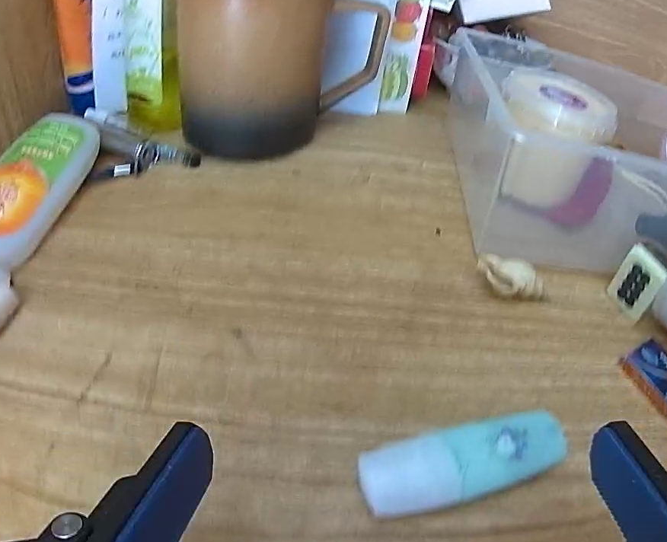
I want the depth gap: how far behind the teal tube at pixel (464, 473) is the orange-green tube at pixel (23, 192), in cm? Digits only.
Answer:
6.9
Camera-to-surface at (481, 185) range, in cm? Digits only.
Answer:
21.5
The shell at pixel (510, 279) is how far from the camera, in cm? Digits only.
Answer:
19.8
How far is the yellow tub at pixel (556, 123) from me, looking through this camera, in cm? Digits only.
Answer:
20.6
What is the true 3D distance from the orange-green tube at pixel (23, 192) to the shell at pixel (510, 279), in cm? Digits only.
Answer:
24.2
